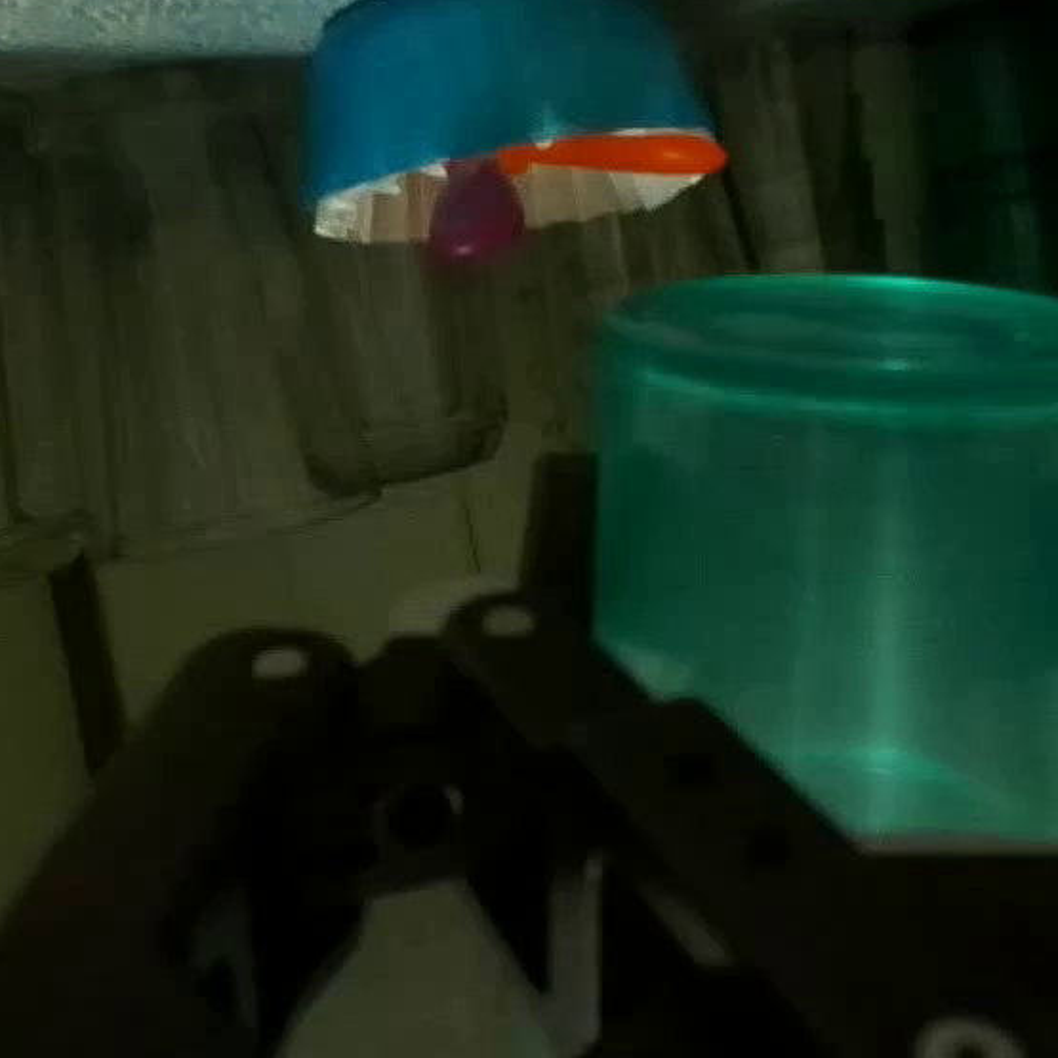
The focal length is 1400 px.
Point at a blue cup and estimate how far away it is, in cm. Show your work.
Pixel: (508, 75)
Endpoints: (306, 158), (680, 53)
Apparent size = sqrt((680 - 306)**2 + (158 - 53)**2) = 388 px
Actual size ~ 10.3 cm
Distance = focal length * actual size / apparent size = 1400 * 10.3 / 388 = 37.2 cm
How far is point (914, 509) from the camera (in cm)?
13.8
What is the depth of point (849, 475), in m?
0.138
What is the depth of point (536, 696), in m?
0.110
